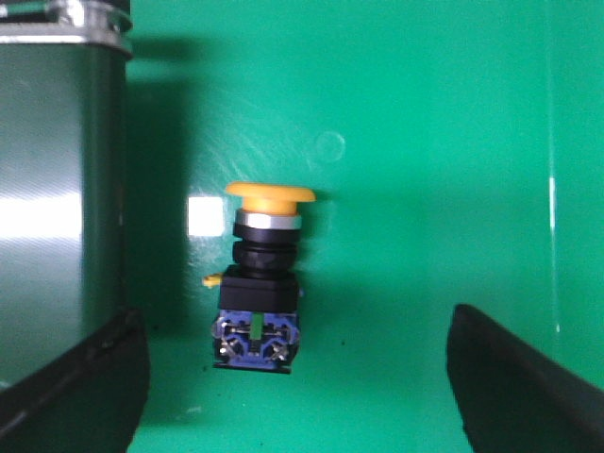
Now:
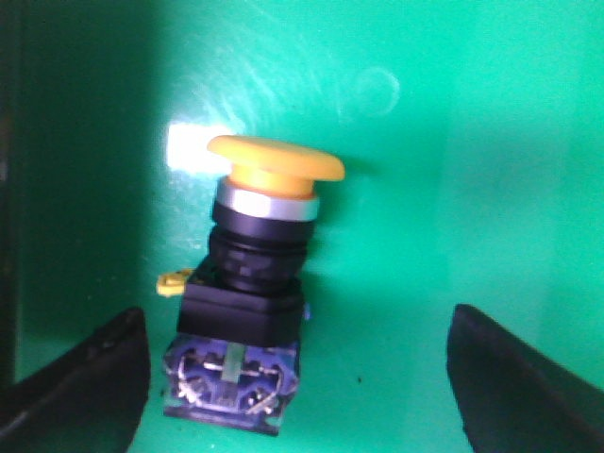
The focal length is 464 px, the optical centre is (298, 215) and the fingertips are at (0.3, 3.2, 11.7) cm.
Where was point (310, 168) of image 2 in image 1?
[293, 195]
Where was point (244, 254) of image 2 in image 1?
[258, 253]
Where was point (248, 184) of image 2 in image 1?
[255, 209]
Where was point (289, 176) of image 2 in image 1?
[281, 200]
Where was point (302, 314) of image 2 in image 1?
[298, 292]
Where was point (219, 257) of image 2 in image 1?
[241, 257]
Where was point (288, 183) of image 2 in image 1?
[280, 205]
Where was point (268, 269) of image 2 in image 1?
[273, 261]
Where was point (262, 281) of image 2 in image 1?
[270, 270]
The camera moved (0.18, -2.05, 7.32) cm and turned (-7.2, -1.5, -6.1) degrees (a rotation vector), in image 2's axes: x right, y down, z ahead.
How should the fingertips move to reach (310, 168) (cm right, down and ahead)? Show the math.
Same point in image 1: (293, 195)
Lens distortion: small
Corrected for the turn = (293, 195) rotated by (7.2, 1.5, 6.1) degrees = (310, 136)
Shift in y = 136 - 168 = -32 px
Pixels from centre = 136 - 215 = -79 px
Depth = (focal length * move down - pixels from centre * move ahead) / shift = (464 * (-2.05) - (-79) * 7.32) / (-32) = (-951.2 - (-578.28)) / (-32) = -372.92 / (-32) = 11.7 cm
Right of the camera = (x - centre x) * depth / focal length = (310 - 298) * 11.7 / 464 = 0.3 cm
Down from the camera = (y - centre y) * depth / focal length = (168 - 215) * 11.7 / 464 = -1.2 cm
From the fingertips = (right, down, depth) - fingertips = (0.3, -1.2, 11.7) - (0.3, 3.2, 11.7) = (0.0, -4.4, 0.0) cm
Would the fingertips close on that exact spot? no
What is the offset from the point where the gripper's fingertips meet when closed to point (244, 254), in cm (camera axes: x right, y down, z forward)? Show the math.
Same point in image 1: (258, 253)
Lens distortion: small
Corrected for the turn = (258, 253) rotated by (7.2, 1.5, 6.1) degrees = (270, 191)
Shift in y = 191 - 254 = -63 px
Pixels from centre = 191 - 215 = -24 px
Depth = (focal length * move down - pixels from centre * move ahead) / shift = (464 * (-2.05) - (-24) * 7.32) / (-63) = (-951.2 - (-175.68)) / (-63) = -775.52 / (-63) = 12.3 cm
Right of the camera = (x - centre x) * depth / focal length = (244 - 298) * 12.3 / 464 = -1.4 cm
Down from the camera = (y - centre y) * depth / focal length = (254 - 215) * 12.3 / 464 = 1.0 cm
From the fingertips = (right, down, depth) - fingertips = (-1.4, 1.0, 12.3) - (0.3, 3.2, 11.7) = (-1.7, -2.2, 0.6) cm
Would the fingertips close on that exact spot? no
